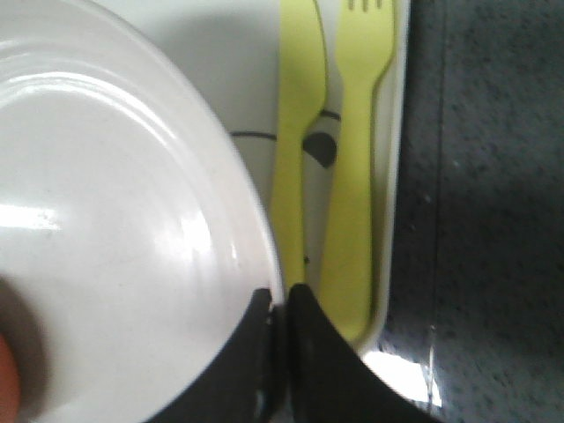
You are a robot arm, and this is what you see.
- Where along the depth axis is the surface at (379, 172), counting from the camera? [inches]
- Maybe 7.3 inches.
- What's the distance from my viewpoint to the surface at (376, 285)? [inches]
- Depth: 7.1 inches.
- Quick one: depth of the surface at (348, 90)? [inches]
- 7.6 inches, roughly.
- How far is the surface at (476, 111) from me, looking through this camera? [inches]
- I'd say 7.2 inches.
